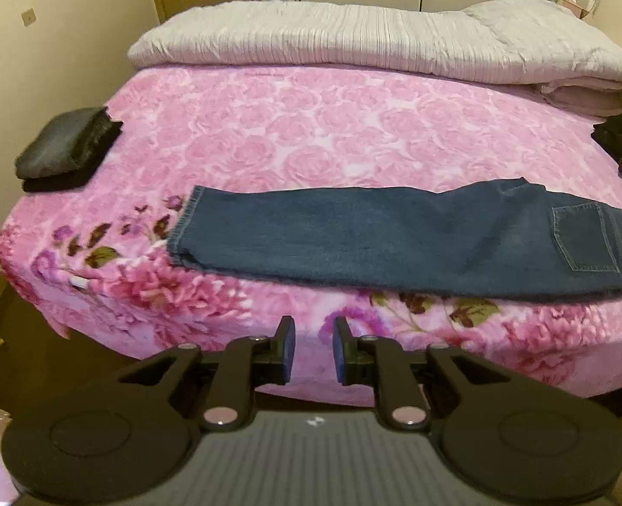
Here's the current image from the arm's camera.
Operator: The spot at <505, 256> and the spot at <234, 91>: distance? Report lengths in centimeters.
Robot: 82.3 cm
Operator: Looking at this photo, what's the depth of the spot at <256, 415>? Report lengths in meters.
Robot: 0.063 m
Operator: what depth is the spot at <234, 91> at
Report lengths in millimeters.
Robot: 846 mm
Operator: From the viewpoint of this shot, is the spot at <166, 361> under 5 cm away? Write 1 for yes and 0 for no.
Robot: 0
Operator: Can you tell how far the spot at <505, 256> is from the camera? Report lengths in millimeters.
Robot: 452 mm
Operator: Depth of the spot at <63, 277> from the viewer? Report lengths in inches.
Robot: 19.2 in
